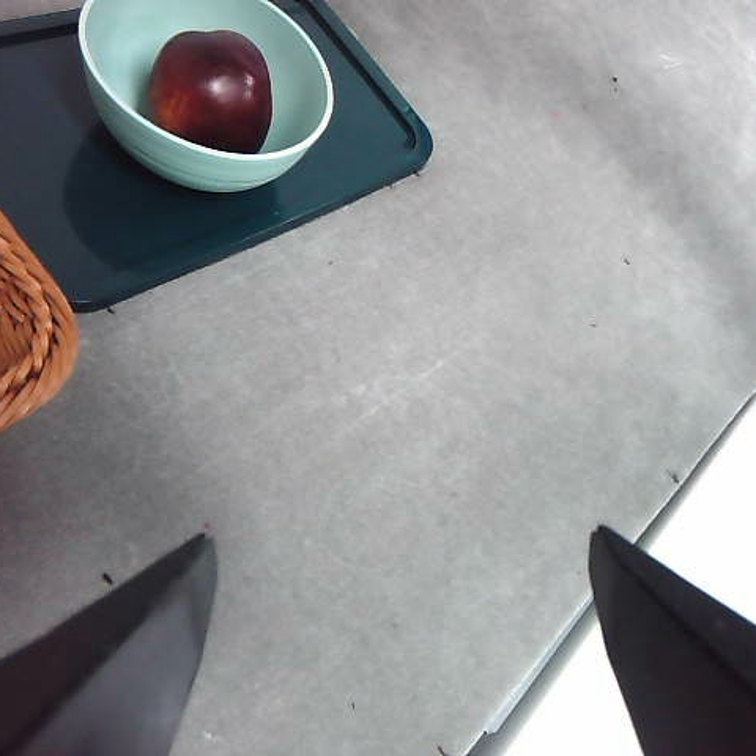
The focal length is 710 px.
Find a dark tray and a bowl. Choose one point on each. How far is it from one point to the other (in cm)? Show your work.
Dark tray: pixel (115, 229), depth ~ 35.0 cm
Bowl: pixel (122, 32), depth ~ 35.7 cm
Difference across the image ~ 9.9 cm
Depth difference = 35.7 - 35.0 = 0.7 cm
Distance = sqrt(difference across the image**2 + depth difference**2) = sqrt(9.9**2 + 0.7**2) = 9.9 cm
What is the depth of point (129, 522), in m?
0.297
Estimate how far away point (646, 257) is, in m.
0.524
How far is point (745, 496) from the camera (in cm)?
45.9
